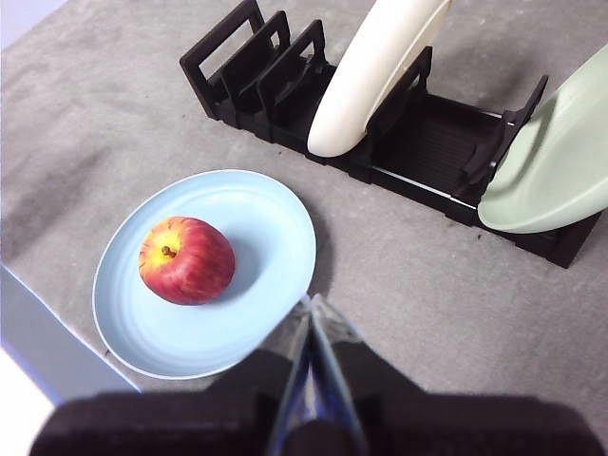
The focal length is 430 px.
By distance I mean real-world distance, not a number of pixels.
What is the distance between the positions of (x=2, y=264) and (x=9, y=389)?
142 mm

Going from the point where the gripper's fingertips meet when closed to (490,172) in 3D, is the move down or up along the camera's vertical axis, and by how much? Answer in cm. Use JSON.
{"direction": "up", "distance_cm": 6.5}

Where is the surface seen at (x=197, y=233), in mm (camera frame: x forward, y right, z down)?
(338, -90, 5)

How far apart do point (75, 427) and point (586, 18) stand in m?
0.594

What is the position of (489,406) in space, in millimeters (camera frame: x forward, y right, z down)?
(57, 23, 24)

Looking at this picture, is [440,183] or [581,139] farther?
[440,183]

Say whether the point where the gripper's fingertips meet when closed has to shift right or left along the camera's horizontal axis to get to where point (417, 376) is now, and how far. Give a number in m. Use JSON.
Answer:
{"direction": "right", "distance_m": 0.077}

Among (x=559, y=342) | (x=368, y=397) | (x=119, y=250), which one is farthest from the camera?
(x=119, y=250)

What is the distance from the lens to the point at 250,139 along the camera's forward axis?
18.73 inches

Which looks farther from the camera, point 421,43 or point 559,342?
point 421,43

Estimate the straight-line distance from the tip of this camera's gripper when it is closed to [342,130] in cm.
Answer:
20.9

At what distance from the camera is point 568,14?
0.481m

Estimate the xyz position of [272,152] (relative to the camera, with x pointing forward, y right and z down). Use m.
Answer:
(0.459, -0.042, -0.080)

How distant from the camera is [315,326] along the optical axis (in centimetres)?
11.0

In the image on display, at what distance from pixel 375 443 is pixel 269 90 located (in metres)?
0.396

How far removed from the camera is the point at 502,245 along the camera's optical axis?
354 millimetres

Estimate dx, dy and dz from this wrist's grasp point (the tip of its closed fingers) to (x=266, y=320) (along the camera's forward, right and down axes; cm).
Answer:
(22.0, -3.7, 5.2)

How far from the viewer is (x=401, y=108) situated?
41.8 cm

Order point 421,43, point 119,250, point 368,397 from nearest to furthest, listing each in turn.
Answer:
1. point 368,397
2. point 421,43
3. point 119,250

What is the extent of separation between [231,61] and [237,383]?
0.407 metres

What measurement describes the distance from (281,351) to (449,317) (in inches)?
10.46

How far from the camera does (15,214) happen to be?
483mm

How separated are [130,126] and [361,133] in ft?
1.037

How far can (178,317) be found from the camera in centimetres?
37.1

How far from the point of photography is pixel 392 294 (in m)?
0.350

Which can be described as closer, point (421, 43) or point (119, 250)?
point (421, 43)

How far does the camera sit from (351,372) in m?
0.087
